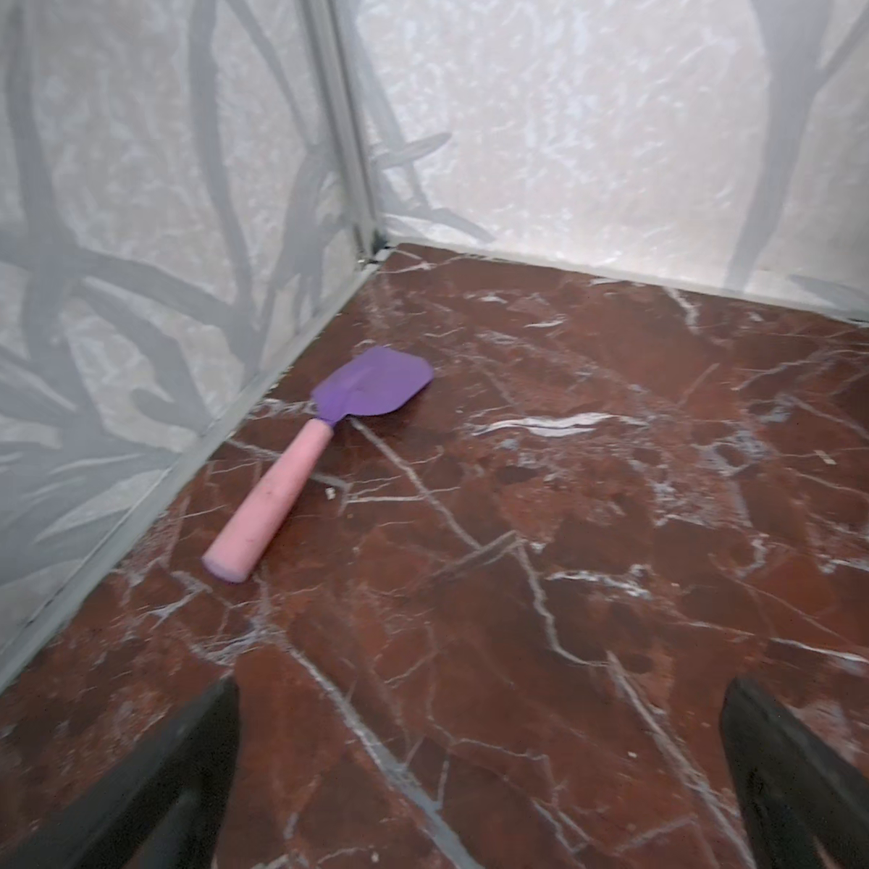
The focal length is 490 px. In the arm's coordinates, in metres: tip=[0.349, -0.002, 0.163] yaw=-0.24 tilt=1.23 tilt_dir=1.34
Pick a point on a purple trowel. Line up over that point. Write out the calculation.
Purple trowel: at (312, 458)
Going straight down, the gripper lands at: (484, 834)
Gap right in the image ≈ -0.105 m
Gap up in the image ≈ 0.177 m
Image right, in the arm's axes = (cos(yaw), sin(yaw)) = (cos(-0.24), sin(-0.24)) = (0.971, -0.238)
Image up, in the arm's axes = (-sin(yaw), cos(yaw)) = (0.238, 0.971)
Move = gap right × image right + gap up × image up = -0.105 × (0.971, -0.238) + 0.177 × (0.238, 0.971) = (-0.060, 0.197) m
New position = tip + move = (0.349, -0.002) + (-0.060, 0.197) = (0.289, 0.195) m
Distance to move = √((-0.060)² + 0.197²) = 0.206 m
Lined up before moving (within 0.02 m)? 0.206 ≥ 0.02, so no
